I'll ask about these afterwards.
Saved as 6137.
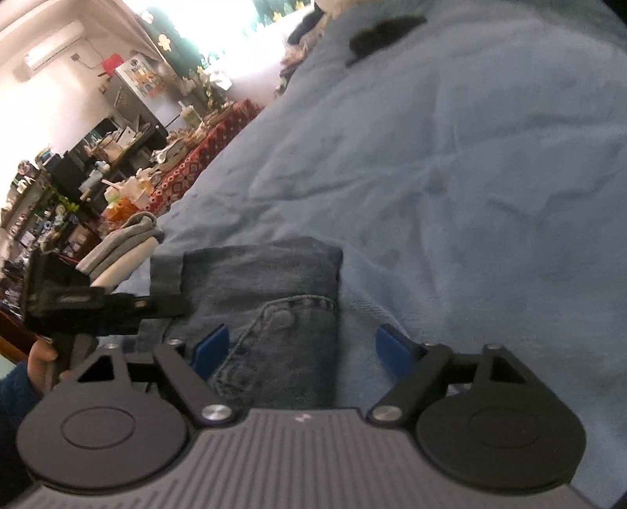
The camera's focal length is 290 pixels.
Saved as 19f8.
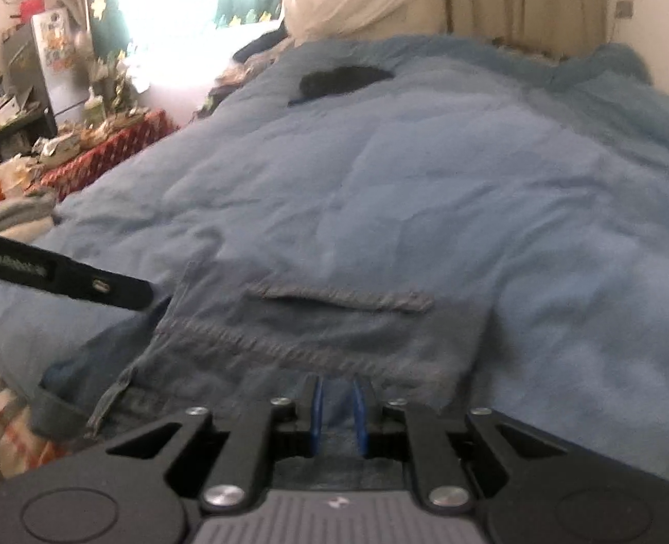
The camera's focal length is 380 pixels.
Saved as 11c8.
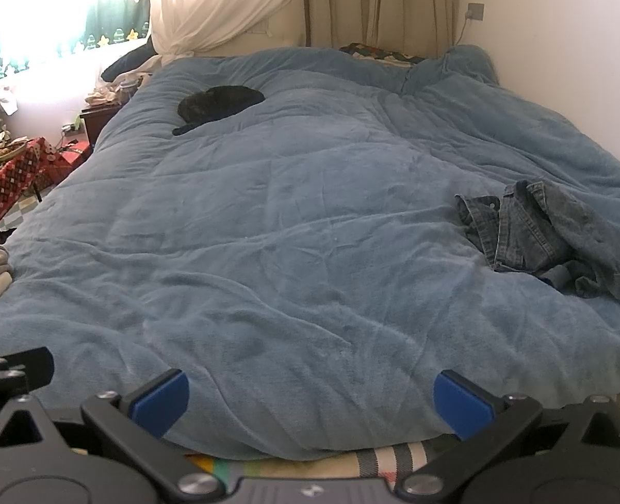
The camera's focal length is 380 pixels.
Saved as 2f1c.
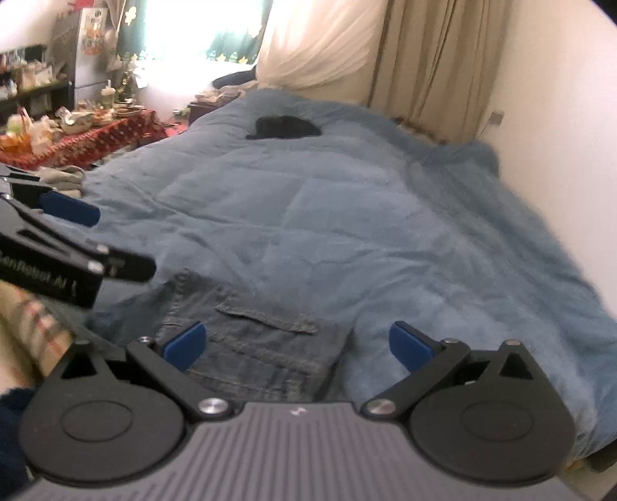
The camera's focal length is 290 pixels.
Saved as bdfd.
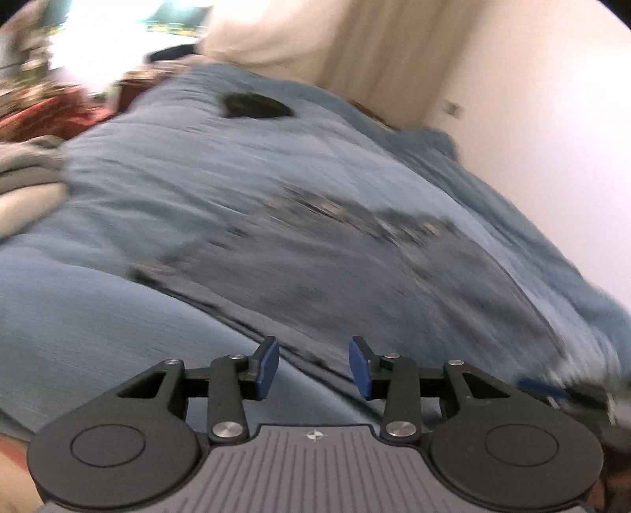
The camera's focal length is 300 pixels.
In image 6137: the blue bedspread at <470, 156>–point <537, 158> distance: 6.0 cm
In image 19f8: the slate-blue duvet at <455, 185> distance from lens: 35.7 cm
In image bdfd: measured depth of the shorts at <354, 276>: 33.2 cm
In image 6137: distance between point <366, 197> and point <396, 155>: 6.1 cm
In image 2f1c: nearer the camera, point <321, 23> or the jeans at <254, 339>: the jeans at <254, 339>
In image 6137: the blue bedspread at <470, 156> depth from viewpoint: 19.3 cm
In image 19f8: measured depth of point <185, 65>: 211.0 cm
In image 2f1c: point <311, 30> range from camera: 154.8 cm
